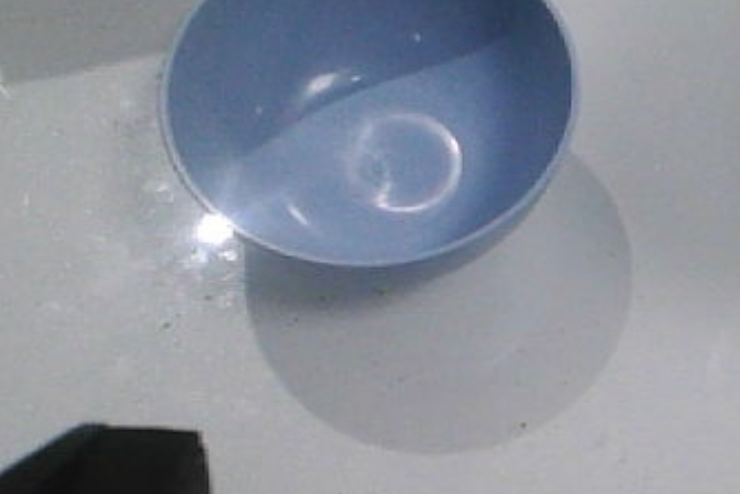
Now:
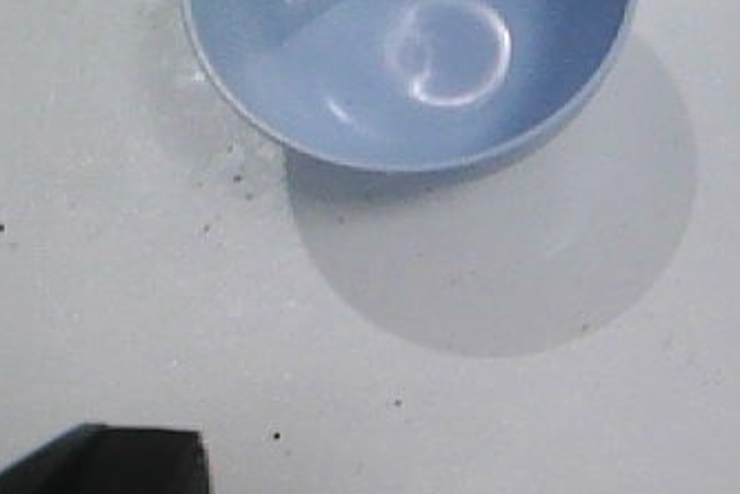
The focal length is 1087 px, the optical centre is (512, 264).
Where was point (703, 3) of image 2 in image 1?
[641, 128]
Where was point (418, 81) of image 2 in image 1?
[375, 191]
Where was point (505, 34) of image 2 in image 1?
[457, 150]
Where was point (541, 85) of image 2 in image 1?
[489, 198]
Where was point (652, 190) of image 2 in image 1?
[592, 297]
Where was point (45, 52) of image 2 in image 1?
[21, 158]
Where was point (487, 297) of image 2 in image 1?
[433, 395]
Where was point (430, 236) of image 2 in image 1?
[380, 337]
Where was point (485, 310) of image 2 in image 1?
[431, 407]
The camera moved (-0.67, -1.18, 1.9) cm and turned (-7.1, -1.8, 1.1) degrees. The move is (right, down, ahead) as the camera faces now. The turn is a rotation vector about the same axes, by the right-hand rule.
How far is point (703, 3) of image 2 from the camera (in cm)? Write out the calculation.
In image 1: (641, 128)
Lens distortion: small
Without the rotation = (641, 128) rotated by (7.1, 1.8, -1.1) degrees = (675, -15)
Disparity in x = 675 - 703 = -28 px
Pixels from centre = 675 - 512 = 163 px
Depth = (focal length * move right - pixels from centre * move ahead) / disparity = (1087 * (-0.67) - 163 * 1.9) / (-28) = (-728.29 - 309.7) / (-28) = -1037.99 / (-28) = 37.1 cm
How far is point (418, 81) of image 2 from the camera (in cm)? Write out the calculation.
In image 1: (375, 191)
Lens distortion: small
Without the rotation = (375, 191) rotated by (7.1, 1.8, -1.1) degrees = (405, 57)
Disparity in y = 57 - 81 = -24 px
Pixels from centre = 57 - 264 = -207 px
Depth = (focal length * move down - pixels from centre * move ahead) / disparity = (1087 * (-1.18) - (-207) * 1.9) / (-24) = (-1282.66 - (-393.3)) / (-24) = -889.36 / (-24) = 37.1 cm
